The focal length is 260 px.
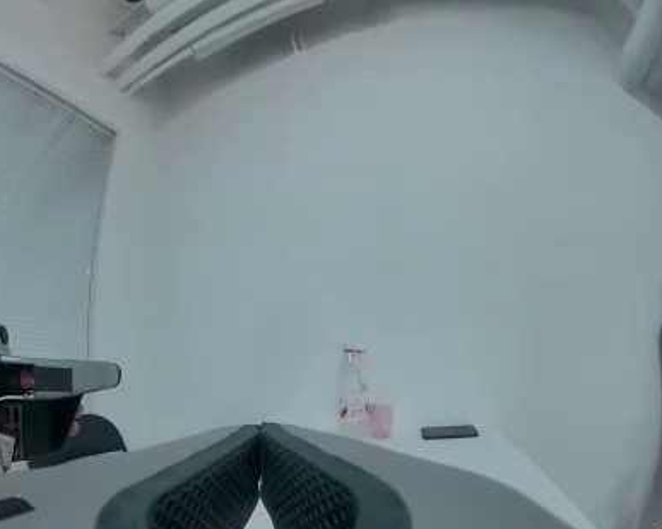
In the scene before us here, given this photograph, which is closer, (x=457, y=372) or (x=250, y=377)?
(x=457, y=372)

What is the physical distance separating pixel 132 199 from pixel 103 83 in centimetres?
85.9

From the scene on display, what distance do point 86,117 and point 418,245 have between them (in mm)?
1815

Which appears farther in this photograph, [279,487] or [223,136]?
[223,136]

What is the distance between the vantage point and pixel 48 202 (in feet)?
2.451

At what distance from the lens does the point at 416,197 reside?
959 millimetres

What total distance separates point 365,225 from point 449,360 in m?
0.542

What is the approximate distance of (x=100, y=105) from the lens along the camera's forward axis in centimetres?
105.6

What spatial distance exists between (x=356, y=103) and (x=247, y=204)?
0.682m

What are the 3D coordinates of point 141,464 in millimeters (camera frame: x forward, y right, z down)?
(49, -54, 61)

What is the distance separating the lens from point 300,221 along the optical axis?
1.033 meters

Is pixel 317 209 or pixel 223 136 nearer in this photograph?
pixel 317 209

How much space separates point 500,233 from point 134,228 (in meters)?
1.720

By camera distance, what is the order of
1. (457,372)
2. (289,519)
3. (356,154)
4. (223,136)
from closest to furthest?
(289,519) → (457,372) → (356,154) → (223,136)

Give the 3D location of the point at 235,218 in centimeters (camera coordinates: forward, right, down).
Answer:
(111.2, -42.5, -21.8)

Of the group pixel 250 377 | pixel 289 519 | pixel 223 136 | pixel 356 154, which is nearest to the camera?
pixel 289 519

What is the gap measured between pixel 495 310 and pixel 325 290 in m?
0.575

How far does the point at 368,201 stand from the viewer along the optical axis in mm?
994

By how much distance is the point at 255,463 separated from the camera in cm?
8.1

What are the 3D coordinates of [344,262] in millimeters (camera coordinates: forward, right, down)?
(952, 50, -7)

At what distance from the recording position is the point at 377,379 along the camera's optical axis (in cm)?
82.7

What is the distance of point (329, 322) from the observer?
0.907m

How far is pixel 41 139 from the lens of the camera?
2.347 ft
